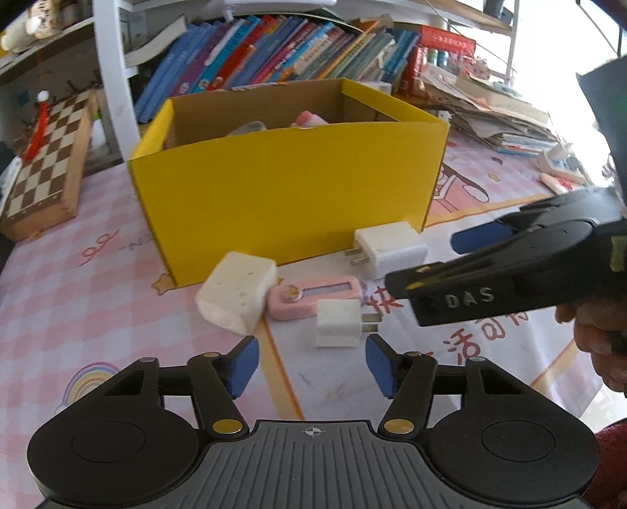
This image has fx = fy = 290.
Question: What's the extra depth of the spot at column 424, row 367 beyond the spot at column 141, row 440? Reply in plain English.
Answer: Along the optical axis, the spot at column 424, row 367 is offset behind the spot at column 141, row 440 by 1.6 inches.

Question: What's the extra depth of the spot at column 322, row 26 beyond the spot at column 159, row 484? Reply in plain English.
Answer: Along the optical axis, the spot at column 322, row 26 is offset behind the spot at column 159, row 484 by 15.6 inches.

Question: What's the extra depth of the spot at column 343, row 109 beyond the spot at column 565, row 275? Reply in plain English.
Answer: Along the optical axis, the spot at column 343, row 109 is offset behind the spot at column 565, row 275 by 11.3 inches.

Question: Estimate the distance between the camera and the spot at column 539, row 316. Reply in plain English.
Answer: Seen from the camera, the spot at column 539, row 316 lies at a depth of 8.2 inches.

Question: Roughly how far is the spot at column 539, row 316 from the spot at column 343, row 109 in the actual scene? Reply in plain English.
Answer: Between the spot at column 539, row 316 and the spot at column 343, row 109, the distance is 13.6 inches.

